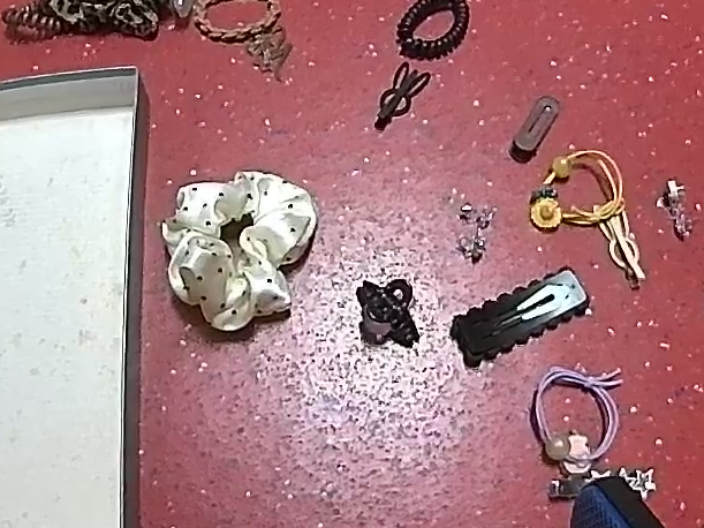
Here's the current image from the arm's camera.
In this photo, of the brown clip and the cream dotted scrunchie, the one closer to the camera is the cream dotted scrunchie.
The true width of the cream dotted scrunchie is seven centimetres.
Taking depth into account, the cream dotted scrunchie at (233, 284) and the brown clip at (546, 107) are twenty-four centimetres apart.
